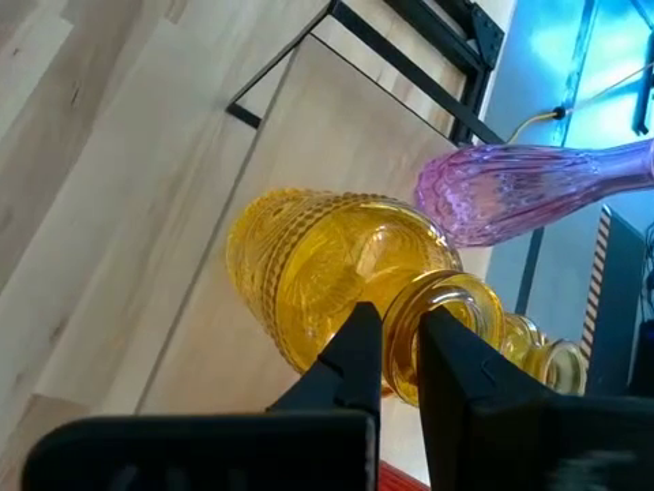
Can you estimate how far pixel (623,274) is from pixel (402,363) in centimeters? Number only.

278.2

Can you tell how far pixel (402,363) is from the camera in centimeters? Number only.

9.1

Depth-wise, how much farther is pixel (623,274) than pixel (74,228) in centimeters? Number only.

201.6

